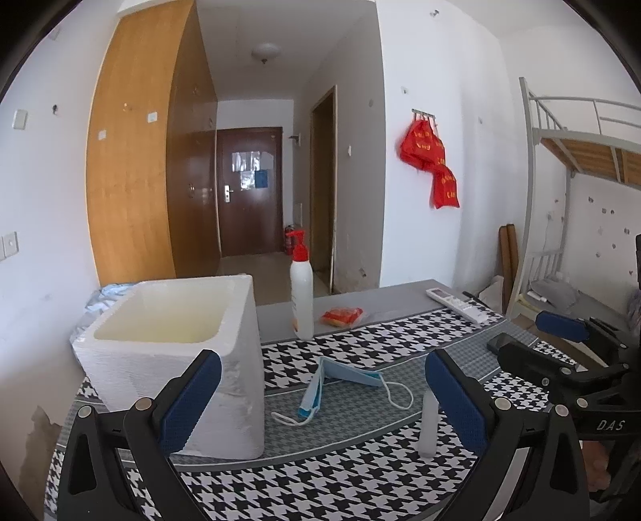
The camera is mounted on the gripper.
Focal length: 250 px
Check the photo: how much farther is the surface at (137, 150) than the surface at (404, 376)? Use centimeters. Format: JSON Answer: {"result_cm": 59.6}
What is the distance between the camera and the surface at (404, 374)? Use centimeters. Format: JSON Answer: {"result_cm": 35.8}
What's the depth to the surface at (465, 431)? Use centimeters. Format: JSON Answer: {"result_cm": 6.5}
